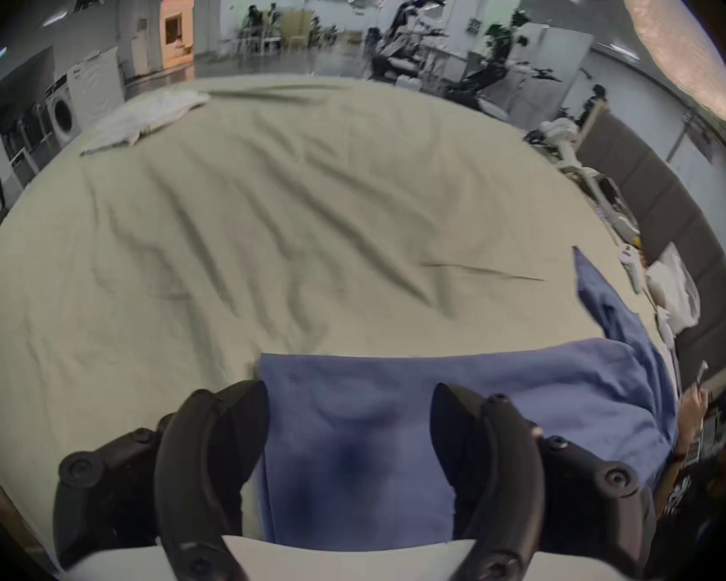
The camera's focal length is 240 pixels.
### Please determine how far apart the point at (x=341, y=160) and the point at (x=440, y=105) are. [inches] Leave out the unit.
22.4

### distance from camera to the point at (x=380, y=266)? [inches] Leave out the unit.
7.2

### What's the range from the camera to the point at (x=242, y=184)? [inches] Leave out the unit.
8.1

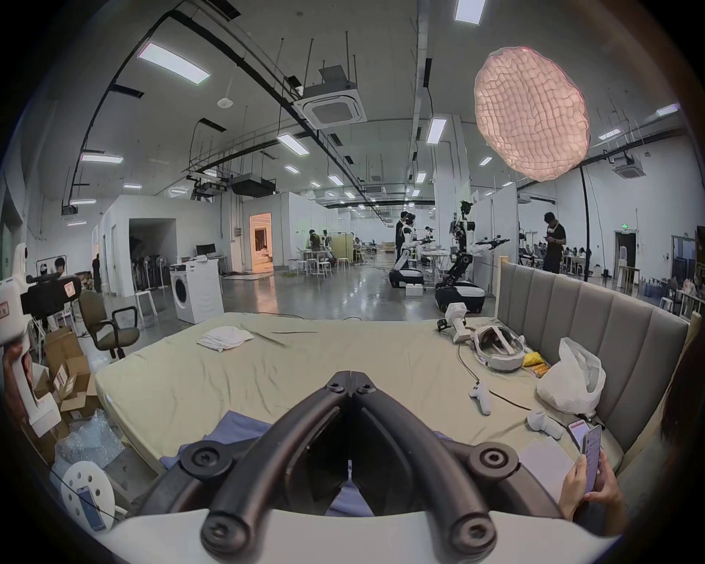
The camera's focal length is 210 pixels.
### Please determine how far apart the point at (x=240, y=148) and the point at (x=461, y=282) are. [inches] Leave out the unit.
337.7

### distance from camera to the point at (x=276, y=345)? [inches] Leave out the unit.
37.5

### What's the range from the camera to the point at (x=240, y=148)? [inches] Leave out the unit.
244.7

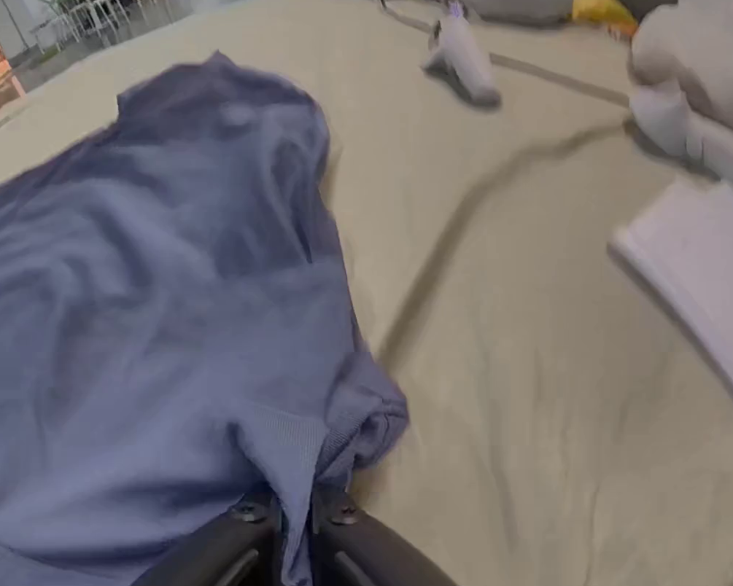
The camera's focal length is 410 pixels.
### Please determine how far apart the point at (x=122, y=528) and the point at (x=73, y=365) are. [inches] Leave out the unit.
4.0

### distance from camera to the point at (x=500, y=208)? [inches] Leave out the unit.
10.0

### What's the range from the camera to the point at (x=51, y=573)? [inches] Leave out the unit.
4.2

